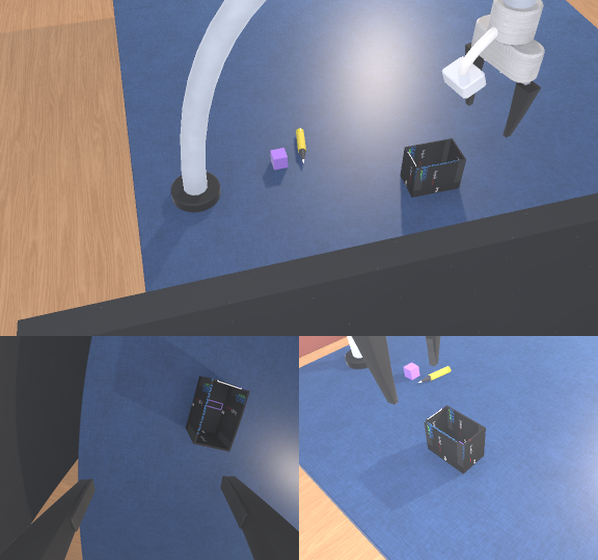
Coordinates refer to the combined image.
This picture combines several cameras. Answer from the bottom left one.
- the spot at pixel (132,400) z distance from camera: 0.304 meters
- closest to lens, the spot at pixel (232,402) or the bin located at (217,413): The spot at pixel (232,402)
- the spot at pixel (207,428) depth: 0.317 meters
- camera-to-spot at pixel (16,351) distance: 0.379 meters
